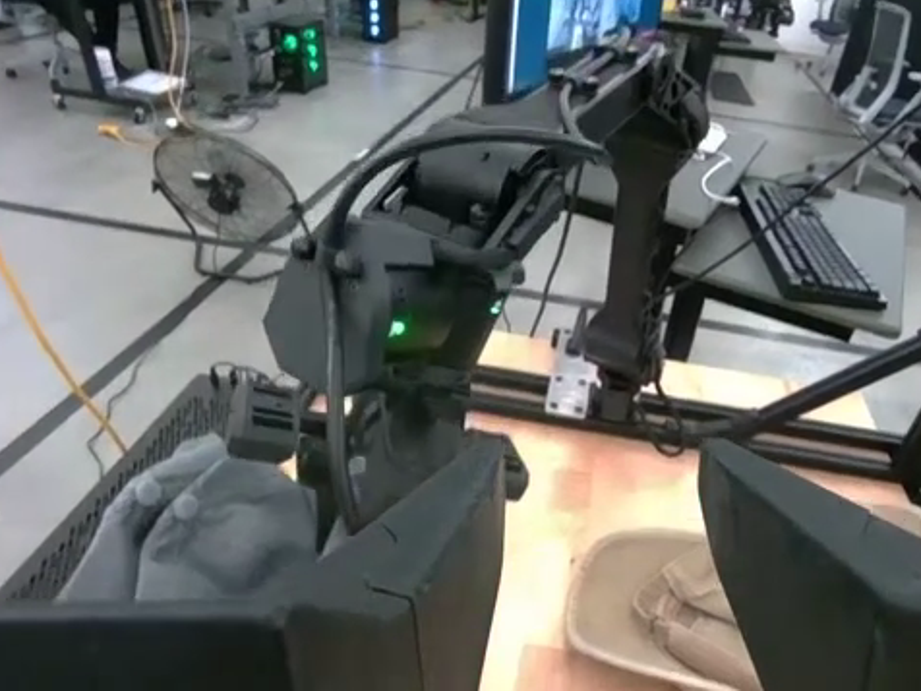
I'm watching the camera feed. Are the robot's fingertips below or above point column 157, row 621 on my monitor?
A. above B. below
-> A.
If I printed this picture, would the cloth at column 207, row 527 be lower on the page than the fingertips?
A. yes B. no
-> A.
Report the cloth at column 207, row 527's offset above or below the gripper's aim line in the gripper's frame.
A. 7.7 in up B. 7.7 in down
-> B.
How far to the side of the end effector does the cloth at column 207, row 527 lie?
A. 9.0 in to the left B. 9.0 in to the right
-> A.
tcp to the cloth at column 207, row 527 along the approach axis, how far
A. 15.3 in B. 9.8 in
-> B.
